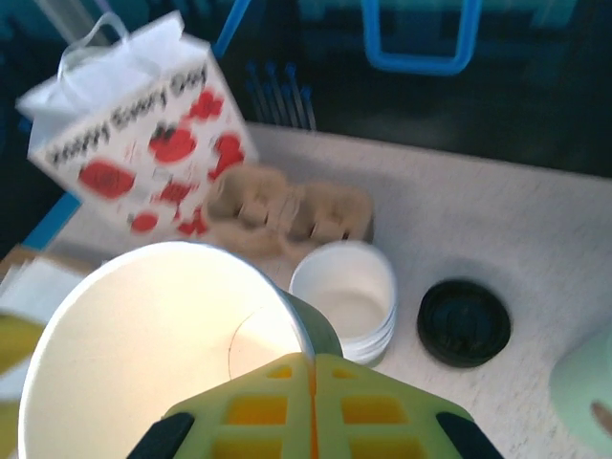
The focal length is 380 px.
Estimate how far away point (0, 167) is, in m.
0.64
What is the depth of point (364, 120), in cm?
60.4
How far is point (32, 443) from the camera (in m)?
0.10
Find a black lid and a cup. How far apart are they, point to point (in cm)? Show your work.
Black lid: at (464, 320), depth ~ 40.6 cm
Cup: at (173, 319), depth ~ 14.2 cm
Offset in the image plane ~ 23.0 cm
Depth offset = 40.6 - 14.2 = 26.4 cm
Distance = sqrt(offset in the image plane**2 + depth offset**2) = sqrt(23.0**2 + 26.4**2) = 35.0 cm
